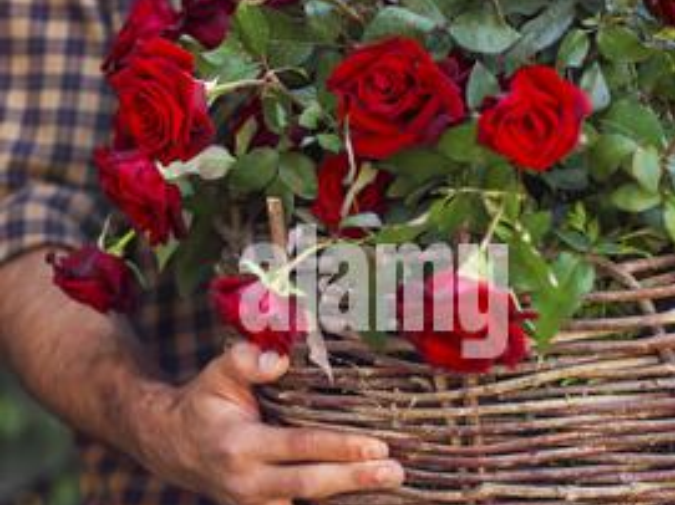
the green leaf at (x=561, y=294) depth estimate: 1.670 m
